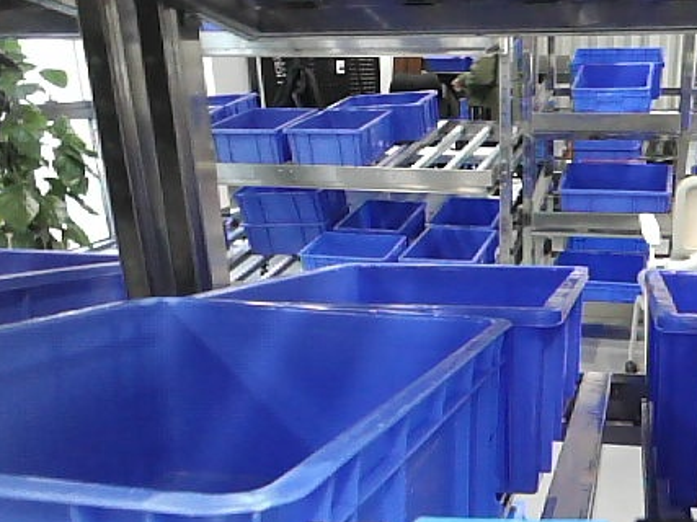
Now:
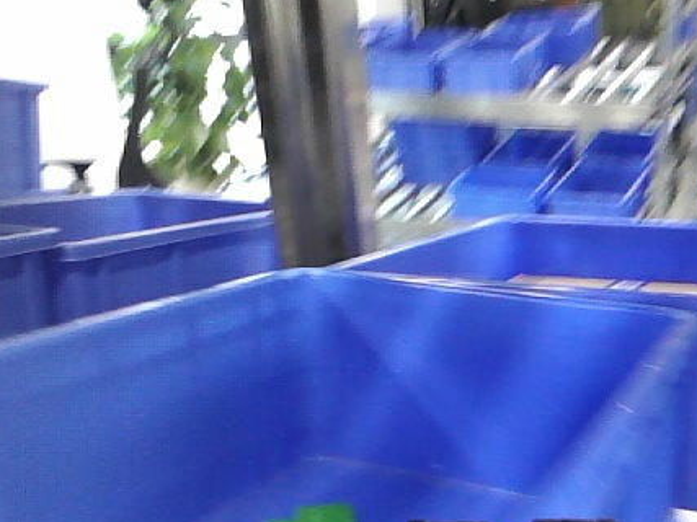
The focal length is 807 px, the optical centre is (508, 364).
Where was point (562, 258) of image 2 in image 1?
[405, 300]
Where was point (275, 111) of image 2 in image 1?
[122, 167]
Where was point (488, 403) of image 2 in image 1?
[336, 410]
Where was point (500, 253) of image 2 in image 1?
[349, 292]
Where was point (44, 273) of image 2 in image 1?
out of view
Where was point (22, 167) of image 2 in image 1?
out of view
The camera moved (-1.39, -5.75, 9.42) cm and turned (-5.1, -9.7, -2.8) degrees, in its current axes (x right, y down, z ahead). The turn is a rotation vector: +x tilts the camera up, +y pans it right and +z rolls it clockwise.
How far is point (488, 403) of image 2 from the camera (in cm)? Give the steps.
In image 1: (336, 410)
Lens distortion: small
With the camera's turn undone = (336, 410) rotated by (5.1, 9.7, 2.8) degrees = (475, 333)
Disparity in y = 333 - 403 = -70 px
Pixels from centre = 333 - 364 = -31 px
Depth = (focal length * move down - pixels from centre * move ahead) / disparity = (807 * (-5.75) - (-31) * 9.42) / (-70) = (-4640.25 - (-292.02)) / (-70) = -4348.23 / (-70) = 62.1 cm
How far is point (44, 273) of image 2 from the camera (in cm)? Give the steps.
In image 1: out of view, so can't triangulate
Depth: about 70.8 cm
